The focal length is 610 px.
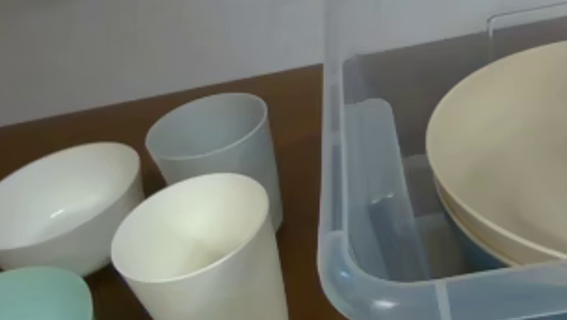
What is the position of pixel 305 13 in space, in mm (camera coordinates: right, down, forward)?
(24, -150, 615)

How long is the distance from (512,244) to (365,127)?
8.3 centimetres

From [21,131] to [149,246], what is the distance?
0.450 m

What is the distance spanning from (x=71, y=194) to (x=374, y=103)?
278mm

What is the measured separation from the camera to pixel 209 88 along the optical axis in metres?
0.667

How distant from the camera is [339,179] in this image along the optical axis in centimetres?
20.3

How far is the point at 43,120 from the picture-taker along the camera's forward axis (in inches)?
27.90

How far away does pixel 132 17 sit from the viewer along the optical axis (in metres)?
0.639

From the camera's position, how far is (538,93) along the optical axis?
0.355 m

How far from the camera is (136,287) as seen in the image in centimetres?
27.6

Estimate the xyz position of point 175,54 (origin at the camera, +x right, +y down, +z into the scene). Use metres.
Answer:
(-0.113, -0.113, 0.656)

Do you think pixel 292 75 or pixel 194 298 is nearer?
pixel 194 298

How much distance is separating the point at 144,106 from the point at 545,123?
44.1 centimetres

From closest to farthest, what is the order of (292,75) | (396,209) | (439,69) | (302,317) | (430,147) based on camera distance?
1. (396,209)
2. (430,147)
3. (302,317)
4. (439,69)
5. (292,75)

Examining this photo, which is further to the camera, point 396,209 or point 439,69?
point 439,69

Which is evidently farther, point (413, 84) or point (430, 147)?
point (413, 84)

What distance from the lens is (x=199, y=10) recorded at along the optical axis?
62.7cm

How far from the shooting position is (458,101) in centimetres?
33.7

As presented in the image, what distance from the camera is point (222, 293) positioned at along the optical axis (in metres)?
0.274

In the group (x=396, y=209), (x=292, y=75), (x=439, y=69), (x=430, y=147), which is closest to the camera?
(x=396, y=209)

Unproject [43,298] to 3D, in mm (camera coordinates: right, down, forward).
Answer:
(-136, 79, 361)

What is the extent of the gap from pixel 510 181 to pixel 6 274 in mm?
290
